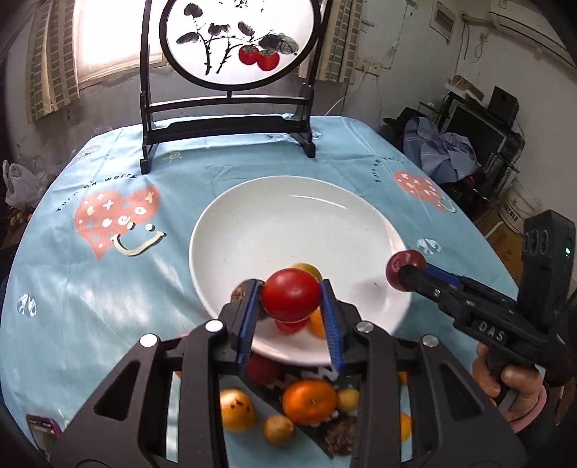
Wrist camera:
<question>Estimate the camera's range to point (109, 235). Use centimeters.</question>
<answer>22.8</answer>
<question>Would the bright red tomato-like fruit seen at (290, 295) be more than 6.2 cm from the camera in this shot? (yes/no)</question>
<answer>Yes</answer>
<question>Find the distance between the yellow spotted fruit seen at (236, 410) and the camera. Use centimeters.</question>
<answer>11.9</answer>
<question>For the orange mandarin seen at (309, 401) and point (259, 204), which is farther from the camera?</question>
<answer>point (259, 204)</answer>
<question>The bright red tomato-like fruit seen at (290, 295) to point (259, 204), how far? Use centimeters.</question>
<answer>20.8</answer>
<question>If I'm looking through this camera, how far away is point (356, 211)? Use centimeters.</question>
<answer>31.6</answer>
<question>Determine whether point (387, 190) is positioned at a distance of less than 62 cm from the camera. (yes/no)</question>
<answer>Yes</answer>
